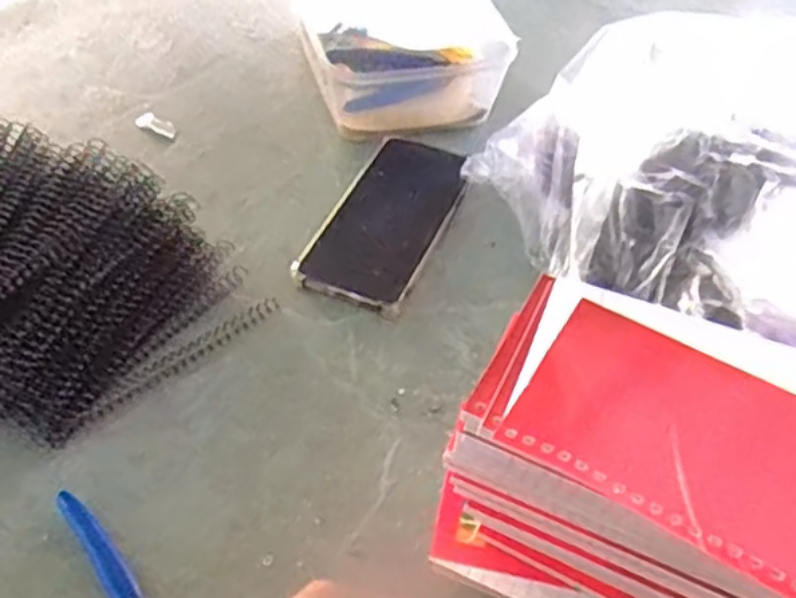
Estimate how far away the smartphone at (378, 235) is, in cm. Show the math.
Edge pixels: (428, 144), (339, 296)
Real size parallel to the image plane: about 12.9 cm
Size in pixels = sqrt((428 - 339)^2 + (296 - 144)^2) = 176 px
Focal length: about 780 px
Distance from the camera = focal length * real size / size in pixels = 780 * 12.9 / 176 = 57.2 cm
